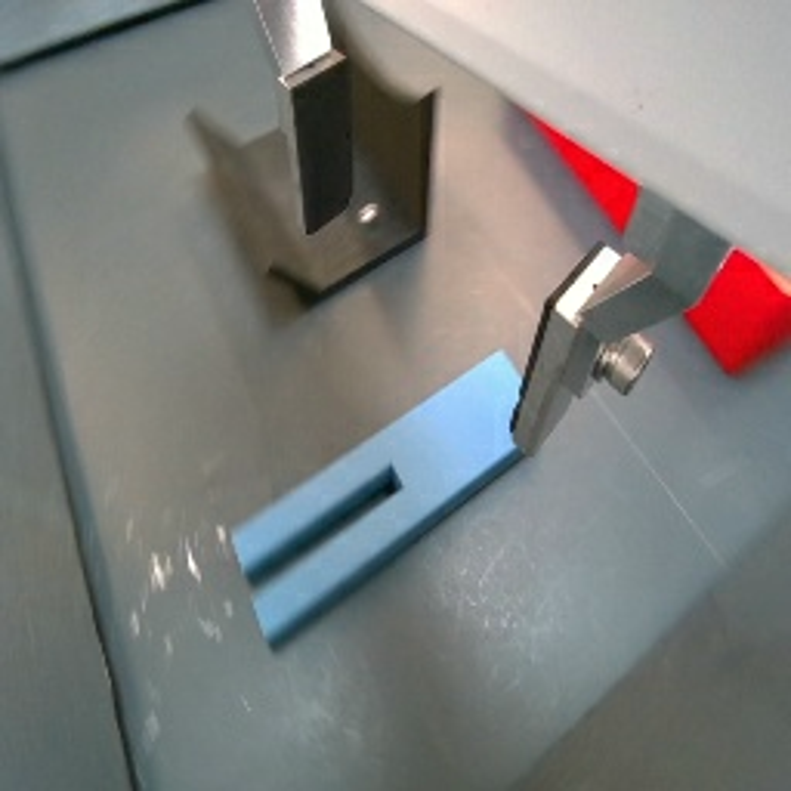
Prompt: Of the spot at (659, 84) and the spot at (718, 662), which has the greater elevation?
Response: The spot at (659, 84) is higher.

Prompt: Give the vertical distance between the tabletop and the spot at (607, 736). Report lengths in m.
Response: Its height is 0.017 metres.

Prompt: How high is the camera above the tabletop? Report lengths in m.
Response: It's 0.219 metres up.

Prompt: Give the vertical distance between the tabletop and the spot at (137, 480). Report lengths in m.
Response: Its height is 0.000 metres.

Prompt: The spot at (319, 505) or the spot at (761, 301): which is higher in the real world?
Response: The spot at (761, 301) is higher.

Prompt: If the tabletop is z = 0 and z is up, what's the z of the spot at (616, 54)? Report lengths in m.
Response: Its height is 0.185 metres.

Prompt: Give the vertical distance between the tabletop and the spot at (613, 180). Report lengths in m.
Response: It's 0.019 metres up.

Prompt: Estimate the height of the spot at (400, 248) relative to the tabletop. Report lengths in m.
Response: Its height is 0.000 metres.

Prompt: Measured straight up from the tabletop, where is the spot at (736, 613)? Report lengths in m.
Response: Its height is 0.019 metres.

